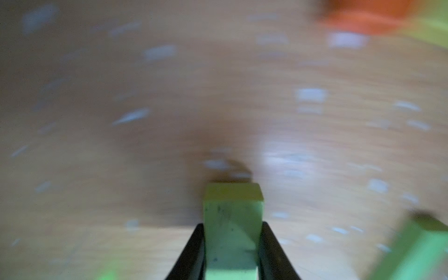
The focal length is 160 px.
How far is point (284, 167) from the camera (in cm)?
9.2
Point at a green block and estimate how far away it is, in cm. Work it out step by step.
Location: (234, 201)
Edges: (204, 231), (260, 231)
Size in pixels = 260 − 204 = 56 px
True size ≈ 2.8 cm
Depth = focal length × true size / size in pixels = 160 × 2.8 / 56 = 8.0 cm
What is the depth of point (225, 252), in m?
0.082
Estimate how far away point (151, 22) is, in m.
0.063
